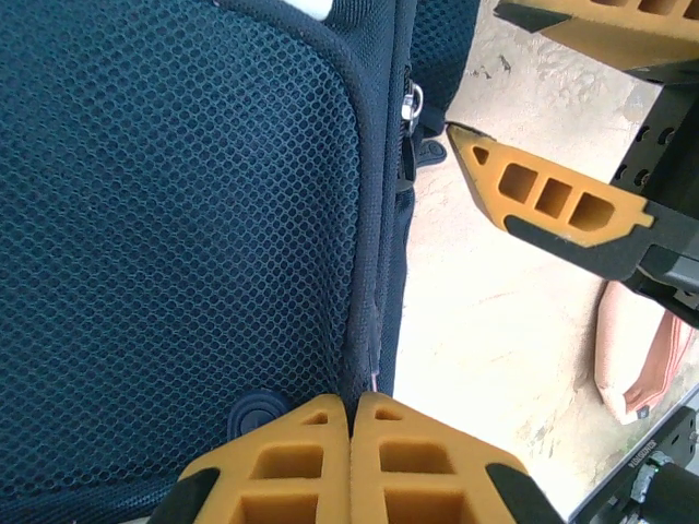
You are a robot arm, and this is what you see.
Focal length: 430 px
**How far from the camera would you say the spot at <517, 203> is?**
Approximately 135 millimeters.

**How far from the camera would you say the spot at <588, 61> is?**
Approximately 282 millimeters.

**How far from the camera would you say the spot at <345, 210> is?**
Approximately 88 millimeters.

